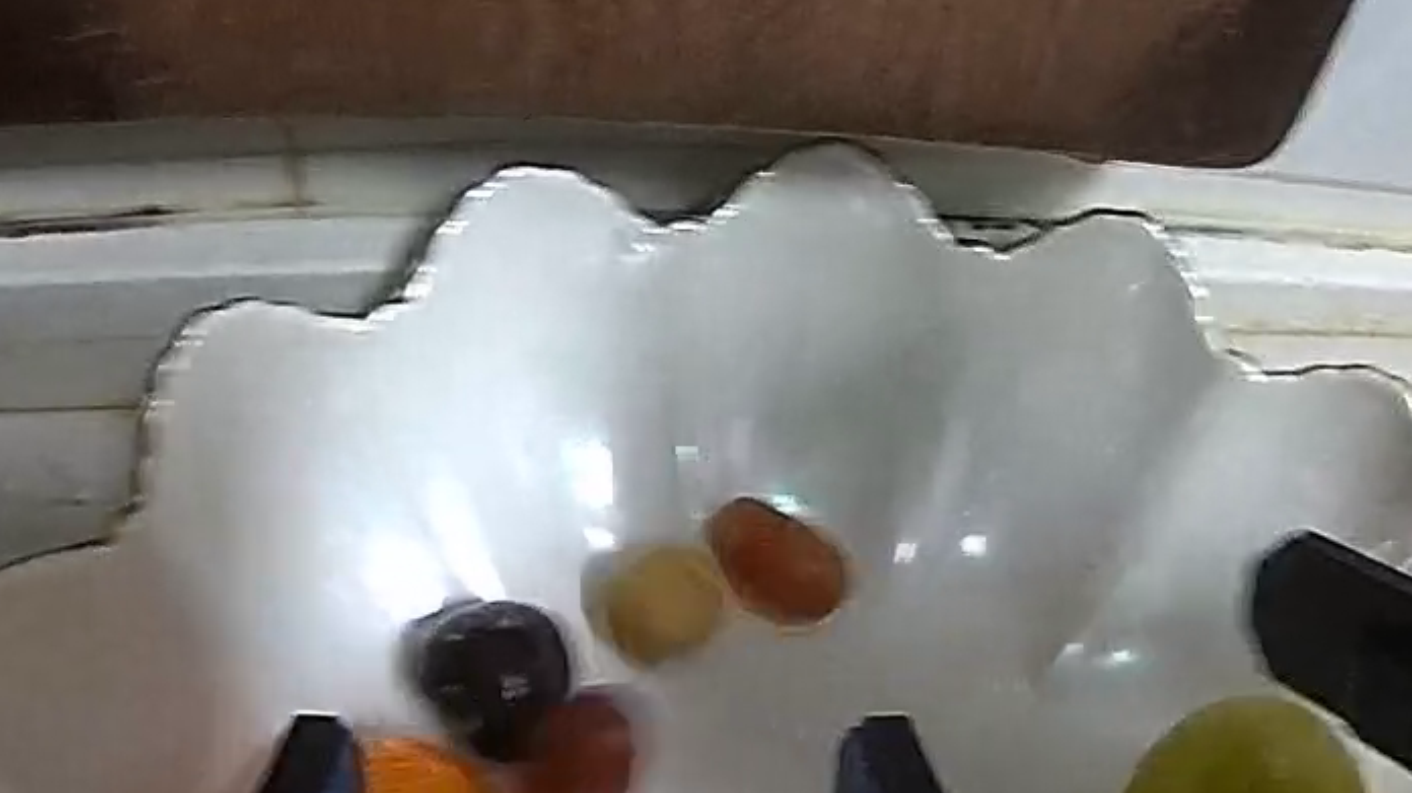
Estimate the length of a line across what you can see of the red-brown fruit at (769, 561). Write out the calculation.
Actual size ≈ 3.0 cm
Edge pixels: (706, 530), (844, 598)
Size in pixels = sqrt((844 - 706)^2 + (598 - 530)^2) = 154 px
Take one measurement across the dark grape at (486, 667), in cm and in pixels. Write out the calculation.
Actual size ≈ 2.8 cm
Edge pixels: (421, 619), (549, 715)
Size in pixels = sqrt((549 - 421)^2 + (715 - 619)^2) = 160 px
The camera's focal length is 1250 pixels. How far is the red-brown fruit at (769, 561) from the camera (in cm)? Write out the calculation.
Distance = focal length * actual size / size in pixels = 1250 * 3.0 / 154 = 24.4 cm
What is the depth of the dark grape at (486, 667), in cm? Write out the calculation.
Distance = focal length * actual size / size in pixels = 1250 * 2.8 / 160 = 21.9 cm
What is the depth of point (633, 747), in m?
0.215
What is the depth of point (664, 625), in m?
0.237
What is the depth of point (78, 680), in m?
0.175
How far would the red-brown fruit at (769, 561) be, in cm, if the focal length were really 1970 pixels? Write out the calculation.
Distance = focal length * actual size / size in pixels = 1970 * 3.0 / 154 = 38.4 cm
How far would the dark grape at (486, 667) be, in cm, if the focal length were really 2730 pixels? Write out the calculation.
Distance = focal length * actual size / size in pixels = 2730 * 2.8 / 160 = 47.8 cm
